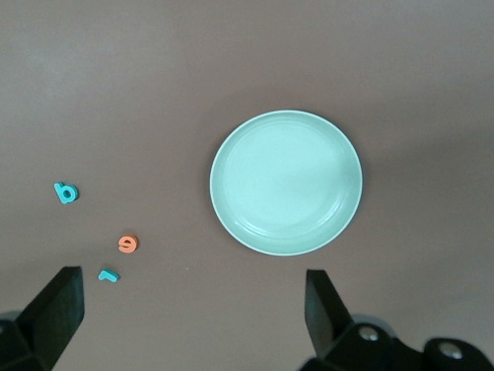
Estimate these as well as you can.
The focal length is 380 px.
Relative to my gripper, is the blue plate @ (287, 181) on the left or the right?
Hmm, right.

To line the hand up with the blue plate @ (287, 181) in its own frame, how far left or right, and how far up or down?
It's 10.1 cm to the right and 3.9 cm down in the gripper's frame.

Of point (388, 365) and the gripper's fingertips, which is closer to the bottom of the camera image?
Point (388, 365) is nearer the bottom of the camera image than the gripper's fingertips.

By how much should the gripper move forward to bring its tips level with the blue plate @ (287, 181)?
That'd be 35.4 cm.

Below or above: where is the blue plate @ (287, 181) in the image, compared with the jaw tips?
In the image, the blue plate @ (287, 181) is above the jaw tips.

